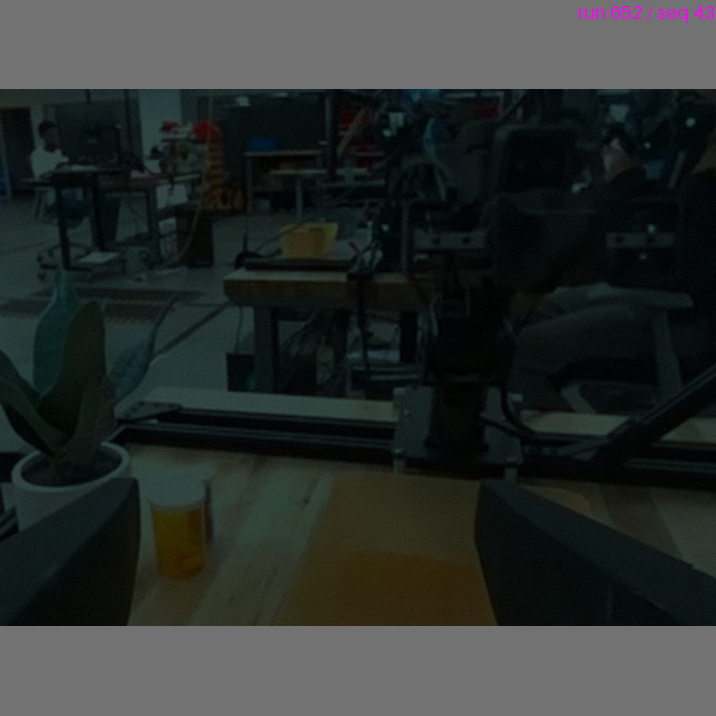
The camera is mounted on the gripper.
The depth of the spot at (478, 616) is 0.52 m.
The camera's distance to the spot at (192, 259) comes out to 5.44 m.
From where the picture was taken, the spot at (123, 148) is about 5.27 m away.
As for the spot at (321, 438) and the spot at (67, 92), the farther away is the spot at (67, 92).
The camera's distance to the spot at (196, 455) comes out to 0.78 m.
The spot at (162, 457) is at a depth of 0.77 m.
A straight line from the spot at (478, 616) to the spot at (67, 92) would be 5.66 m long.
